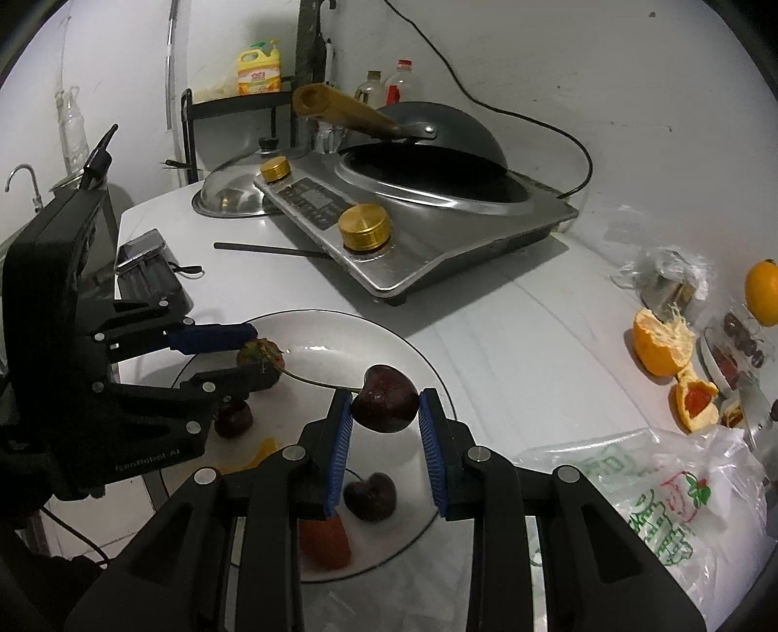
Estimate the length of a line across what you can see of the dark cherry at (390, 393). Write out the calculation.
True size ≈ 2.7 cm
Endpoints: (374, 431), (400, 371)
Size in pixels = √((400 − 374)² + (431 − 371)²) = 65 px
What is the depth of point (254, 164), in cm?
46.7
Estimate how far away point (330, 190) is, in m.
0.31
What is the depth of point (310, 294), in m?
0.29
